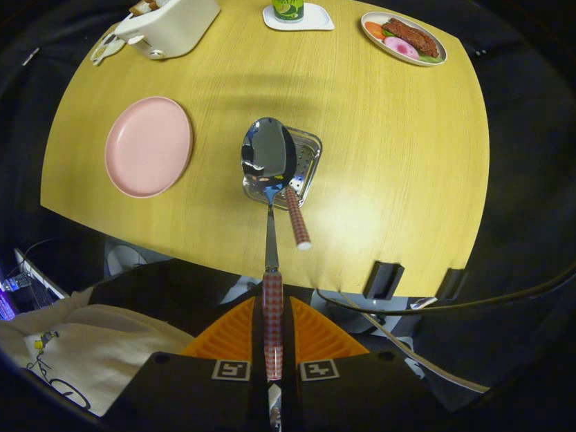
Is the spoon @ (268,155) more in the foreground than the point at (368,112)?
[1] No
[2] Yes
2
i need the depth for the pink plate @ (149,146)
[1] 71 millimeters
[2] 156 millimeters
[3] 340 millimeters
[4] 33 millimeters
3
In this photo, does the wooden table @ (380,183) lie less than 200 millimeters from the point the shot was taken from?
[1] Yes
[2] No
2
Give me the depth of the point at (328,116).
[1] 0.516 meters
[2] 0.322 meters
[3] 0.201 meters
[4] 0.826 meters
2
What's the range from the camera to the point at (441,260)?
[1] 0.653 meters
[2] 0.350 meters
2
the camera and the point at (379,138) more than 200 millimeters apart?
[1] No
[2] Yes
2
